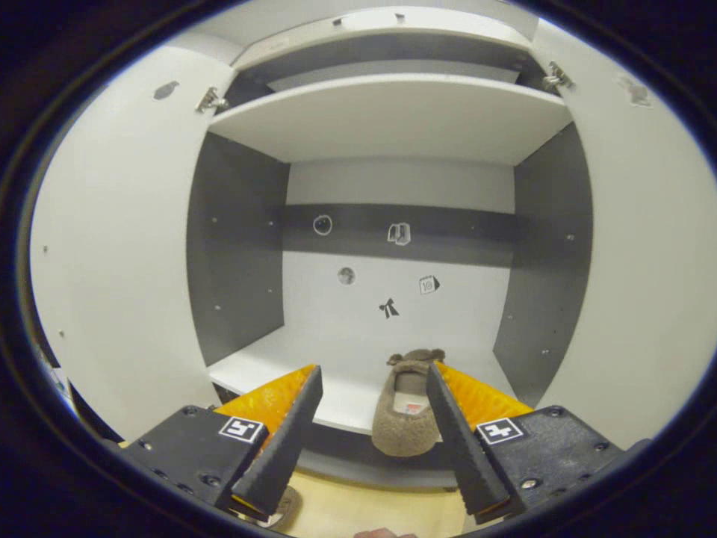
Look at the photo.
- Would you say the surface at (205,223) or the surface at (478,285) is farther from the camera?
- The surface at (478,285)
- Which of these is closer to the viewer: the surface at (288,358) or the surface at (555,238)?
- The surface at (555,238)
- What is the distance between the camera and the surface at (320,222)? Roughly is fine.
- 49 centimetres
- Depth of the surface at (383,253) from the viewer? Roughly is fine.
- 46 centimetres
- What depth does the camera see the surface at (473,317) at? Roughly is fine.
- 42 centimetres
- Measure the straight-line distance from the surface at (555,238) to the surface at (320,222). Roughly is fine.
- 43 centimetres
